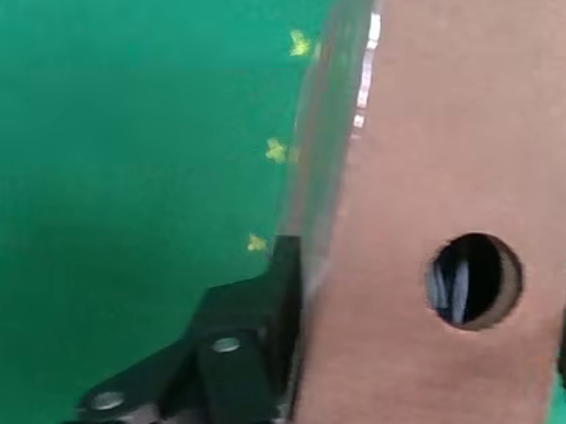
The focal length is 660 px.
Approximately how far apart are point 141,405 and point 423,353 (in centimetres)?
5.3

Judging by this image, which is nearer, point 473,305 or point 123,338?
point 473,305

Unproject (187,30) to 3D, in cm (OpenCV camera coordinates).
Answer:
(-5.1, -10.0, 38.4)

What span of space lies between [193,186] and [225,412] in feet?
0.959

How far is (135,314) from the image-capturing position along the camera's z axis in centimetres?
39.0

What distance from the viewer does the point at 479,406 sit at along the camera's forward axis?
0.125 metres

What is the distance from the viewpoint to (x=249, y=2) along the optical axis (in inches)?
15.00

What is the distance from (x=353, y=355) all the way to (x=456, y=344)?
0.80 inches

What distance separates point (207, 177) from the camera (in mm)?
385

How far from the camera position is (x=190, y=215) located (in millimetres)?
387

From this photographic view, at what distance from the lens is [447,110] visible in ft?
0.404

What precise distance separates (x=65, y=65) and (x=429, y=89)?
1.011ft

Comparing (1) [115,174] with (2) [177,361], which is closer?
(2) [177,361]

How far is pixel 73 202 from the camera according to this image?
0.390 m

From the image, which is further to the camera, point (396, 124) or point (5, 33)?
point (5, 33)

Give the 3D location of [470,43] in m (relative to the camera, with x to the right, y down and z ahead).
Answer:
(0.036, -0.032, 0.123)

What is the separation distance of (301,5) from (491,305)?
28.5 cm

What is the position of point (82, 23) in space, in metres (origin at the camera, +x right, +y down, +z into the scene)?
(-0.108, -0.103, 0.388)

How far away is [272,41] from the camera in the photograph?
1.248ft

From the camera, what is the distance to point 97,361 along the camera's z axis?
391 mm

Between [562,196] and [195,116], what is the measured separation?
0.937ft
